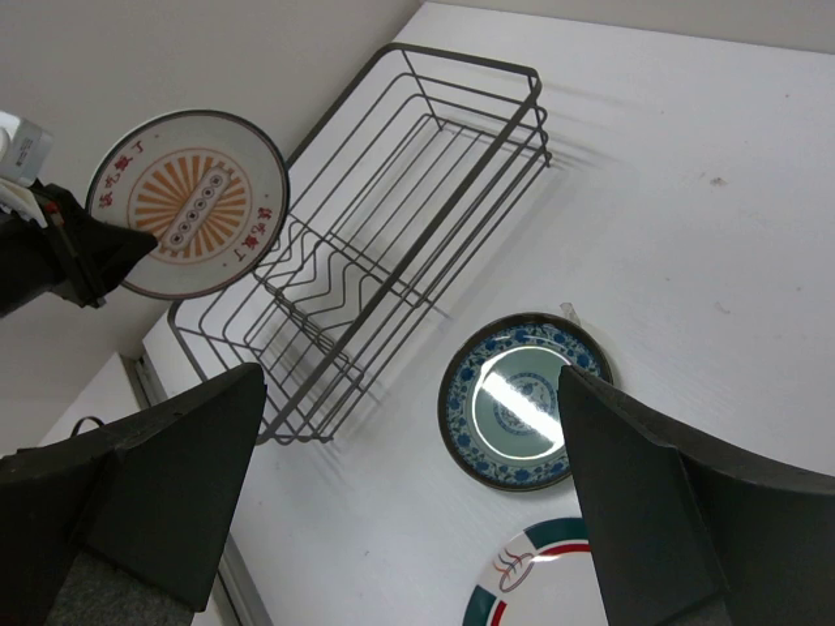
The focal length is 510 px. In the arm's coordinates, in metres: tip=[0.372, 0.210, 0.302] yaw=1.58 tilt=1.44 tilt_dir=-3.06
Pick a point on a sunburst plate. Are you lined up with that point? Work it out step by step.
Sunburst plate: at (187, 202)
Spot straight below the gripper: (615, 522)
Gap right in the picture ~ -0.305 m
Gap up in the picture ~ 0.277 m
Picture right, in the arm's axes = (cos(yaw), sin(yaw)) = (cos(1.58), sin(1.58)) = (-0.009, 1.000)
Picture up, in the arm's axes = (-sin(yaw), cos(yaw)) = (-1.000, -0.009)
Move = gap right * picture right + gap up * picture up = -0.305 * (-0.009, 1.000) + 0.277 * (-1.000, -0.009) = (-0.274, -0.307) m
New position = tip + move = (0.372, 0.210) + (-0.274, -0.307) = (0.098, -0.097) m
Distance to move = sqrt((-0.274)**2 + (-0.307)**2) = 0.411 m
Lined up (within 0.02 m)? 0.411 >= 0.02, so no
